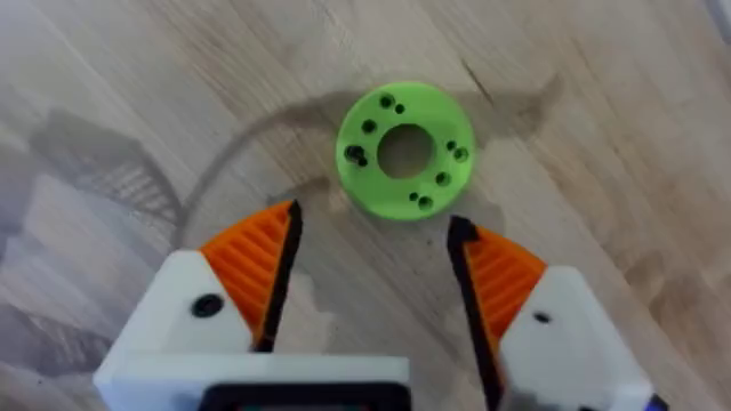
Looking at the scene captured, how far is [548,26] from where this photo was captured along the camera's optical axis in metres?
0.27

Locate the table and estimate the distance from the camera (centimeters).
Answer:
[640, 136], 28.8 centimeters

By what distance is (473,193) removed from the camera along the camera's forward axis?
0.944 ft

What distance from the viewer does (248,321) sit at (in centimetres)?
14.5

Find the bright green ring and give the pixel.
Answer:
[402, 148]

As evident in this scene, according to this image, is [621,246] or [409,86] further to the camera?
[621,246]

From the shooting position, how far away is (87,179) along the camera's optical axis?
27.0 cm

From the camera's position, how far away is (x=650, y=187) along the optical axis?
29.5 cm

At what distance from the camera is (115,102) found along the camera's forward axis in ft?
0.86

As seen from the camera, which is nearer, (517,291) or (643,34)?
(517,291)

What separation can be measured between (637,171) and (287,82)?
0.813ft

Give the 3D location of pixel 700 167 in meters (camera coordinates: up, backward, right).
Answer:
(0.023, -0.295, 0.233)

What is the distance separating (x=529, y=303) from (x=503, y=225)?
0.15m

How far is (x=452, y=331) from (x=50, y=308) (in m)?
0.28

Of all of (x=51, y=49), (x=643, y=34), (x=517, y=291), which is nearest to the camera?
(x=517, y=291)

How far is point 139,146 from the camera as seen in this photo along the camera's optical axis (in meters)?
0.27

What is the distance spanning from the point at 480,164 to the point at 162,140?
0.686 feet

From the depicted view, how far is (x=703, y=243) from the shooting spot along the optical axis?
0.31m

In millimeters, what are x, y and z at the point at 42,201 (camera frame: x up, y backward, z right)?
(-1, -271, -213)
